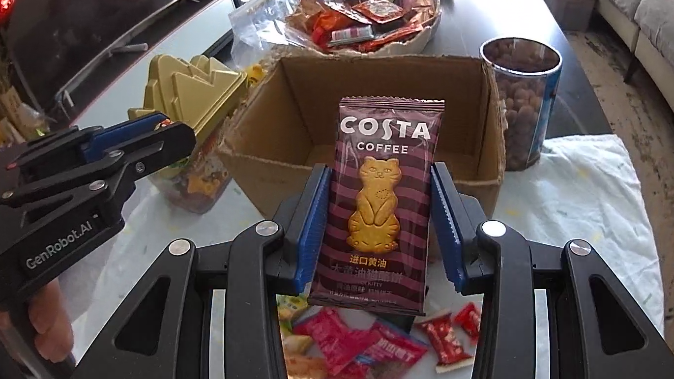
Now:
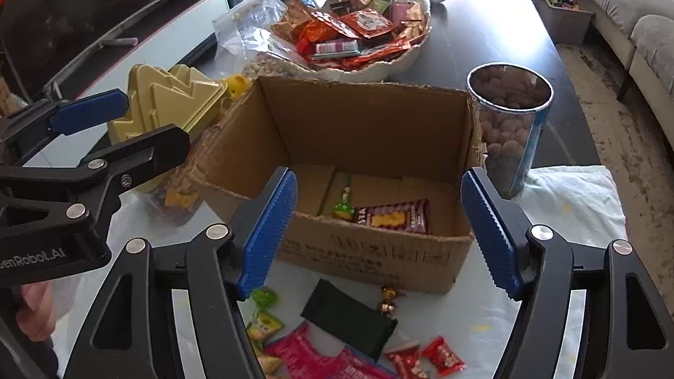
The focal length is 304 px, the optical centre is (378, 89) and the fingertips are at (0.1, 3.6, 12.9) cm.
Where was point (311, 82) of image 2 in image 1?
[333, 59]
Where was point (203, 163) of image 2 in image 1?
[230, 138]
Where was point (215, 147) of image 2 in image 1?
[241, 122]
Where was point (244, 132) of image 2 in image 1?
[268, 109]
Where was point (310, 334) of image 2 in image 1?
[340, 308]
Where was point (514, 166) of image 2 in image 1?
[531, 132]
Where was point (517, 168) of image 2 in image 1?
[534, 134]
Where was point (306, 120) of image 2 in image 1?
[328, 97]
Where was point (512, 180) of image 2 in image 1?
[528, 147]
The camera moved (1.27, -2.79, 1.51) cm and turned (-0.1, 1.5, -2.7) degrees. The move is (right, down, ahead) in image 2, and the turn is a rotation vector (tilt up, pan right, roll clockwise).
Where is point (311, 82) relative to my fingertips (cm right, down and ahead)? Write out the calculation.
Match in image 1: (333, 59)
Lens distortion: small
Without the rotation = (333, 59) rotated by (0.1, -1.5, 2.7) degrees = (326, 56)
Parallax in y = 56 - 82 = -26 px
Pixels from centre = 56 - 89 = -33 px
Depth = (focal length * move down - pixels from centre * move ahead) / parallax = (304 * (-2.79) - (-33) * 1.51) / (-26) = (-848.16 - (-49.83)) / (-26) = -798.33 / (-26) = 30.7 cm
Right of the camera = (x - centre x) * depth / focal length = (311 - 378) * 30.7 / 304 = -6.8 cm
Down from the camera = (y - centre y) * depth / focal length = (82 - 89) * 30.7 / 304 = -0.7 cm
From the fingertips = (right, down, depth) - fingertips = (-6.8, -0.7, 30.7) - (0.1, 3.6, 12.9) = (-6.9, -4.3, 17.8) cm
Between the fingers? no
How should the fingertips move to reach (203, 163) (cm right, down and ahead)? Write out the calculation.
Match in image 1: (230, 138)
Lens distortion: too large to triangulate
Depth: about 23.0 cm
Right of the camera: about -15.5 cm
Down from the camera: about 6.6 cm
From the fingertips = (right, down, depth) - fingertips = (-15.5, 6.6, 23.0) - (0.1, 3.6, 12.9) = (-15.6, 3.0, 10.1) cm
Between the fingers? no
